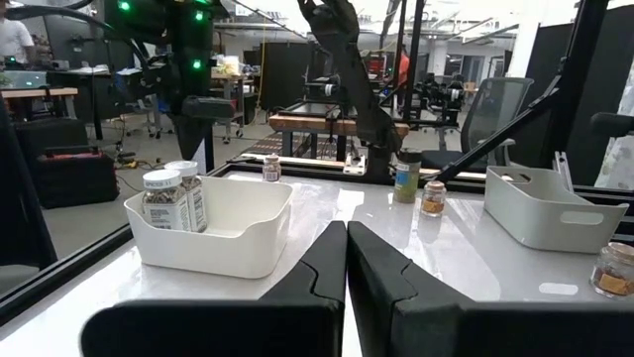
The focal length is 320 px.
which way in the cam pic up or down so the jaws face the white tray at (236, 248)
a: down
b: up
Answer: a
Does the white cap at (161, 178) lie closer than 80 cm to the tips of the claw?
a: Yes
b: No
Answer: a
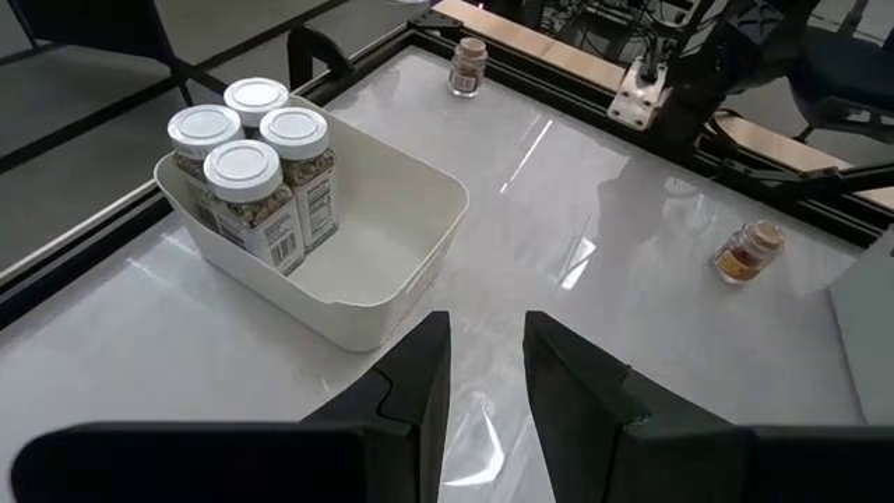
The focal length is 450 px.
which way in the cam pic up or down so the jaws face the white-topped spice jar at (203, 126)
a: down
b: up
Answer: b
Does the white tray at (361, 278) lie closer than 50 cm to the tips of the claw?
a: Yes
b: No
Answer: a
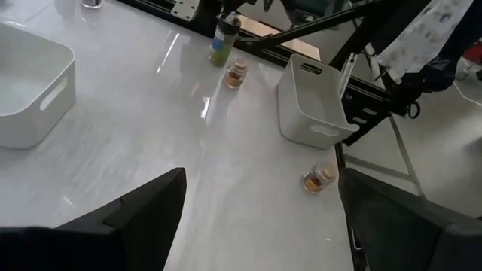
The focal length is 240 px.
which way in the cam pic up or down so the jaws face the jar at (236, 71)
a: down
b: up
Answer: b
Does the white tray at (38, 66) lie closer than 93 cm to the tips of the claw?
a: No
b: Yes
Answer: b
